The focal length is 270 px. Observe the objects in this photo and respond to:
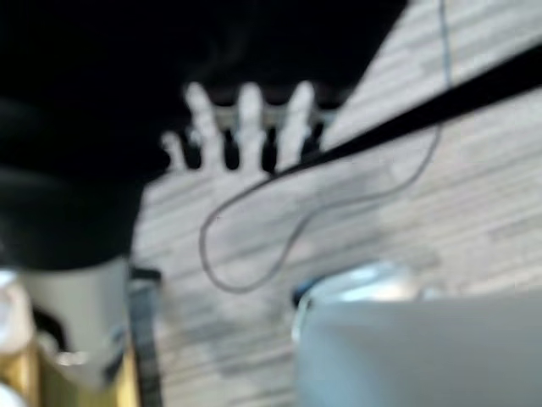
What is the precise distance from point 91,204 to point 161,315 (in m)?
0.673

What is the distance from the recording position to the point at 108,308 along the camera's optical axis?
0.144m

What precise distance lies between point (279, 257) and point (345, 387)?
44.7 cm

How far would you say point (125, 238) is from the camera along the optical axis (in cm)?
12.3

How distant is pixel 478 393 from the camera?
5.17 inches

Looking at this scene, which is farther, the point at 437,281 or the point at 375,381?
the point at 437,281

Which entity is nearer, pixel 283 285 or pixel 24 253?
pixel 24 253

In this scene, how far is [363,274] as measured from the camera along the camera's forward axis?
0.542 meters

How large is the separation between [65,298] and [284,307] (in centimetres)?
52.9

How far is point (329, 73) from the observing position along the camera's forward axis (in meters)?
0.086

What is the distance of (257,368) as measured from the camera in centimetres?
58.8

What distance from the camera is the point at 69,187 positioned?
0.092 meters

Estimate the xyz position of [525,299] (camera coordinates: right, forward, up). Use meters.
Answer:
(0.170, 0.169, -0.053)

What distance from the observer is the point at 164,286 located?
71.0cm

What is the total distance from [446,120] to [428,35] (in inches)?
33.08

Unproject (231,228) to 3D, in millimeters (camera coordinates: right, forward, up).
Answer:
(-69, 695, -31)

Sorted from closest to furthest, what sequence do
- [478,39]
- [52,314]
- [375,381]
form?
[52,314] < [375,381] < [478,39]

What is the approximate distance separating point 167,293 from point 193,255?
11.9cm

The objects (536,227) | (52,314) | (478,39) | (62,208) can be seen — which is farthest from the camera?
(478,39)

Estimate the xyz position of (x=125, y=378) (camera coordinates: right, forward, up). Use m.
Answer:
(-0.266, 0.540, -0.326)

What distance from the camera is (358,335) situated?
22.8cm

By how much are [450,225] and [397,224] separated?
9.6 centimetres

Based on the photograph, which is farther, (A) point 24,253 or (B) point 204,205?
(B) point 204,205
